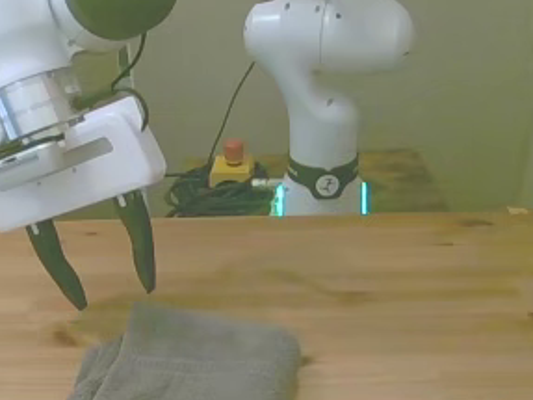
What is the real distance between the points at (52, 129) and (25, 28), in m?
0.090
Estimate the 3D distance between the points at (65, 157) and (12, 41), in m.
0.111
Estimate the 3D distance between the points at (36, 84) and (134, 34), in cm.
10.0
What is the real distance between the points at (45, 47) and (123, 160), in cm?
12.4
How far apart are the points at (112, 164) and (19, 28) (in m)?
0.142
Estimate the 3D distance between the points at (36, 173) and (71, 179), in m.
0.040
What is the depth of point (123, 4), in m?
0.607
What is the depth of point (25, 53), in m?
0.652
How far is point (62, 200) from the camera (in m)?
0.704
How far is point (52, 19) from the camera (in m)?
0.676
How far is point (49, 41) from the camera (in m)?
0.667
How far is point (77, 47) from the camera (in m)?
0.695
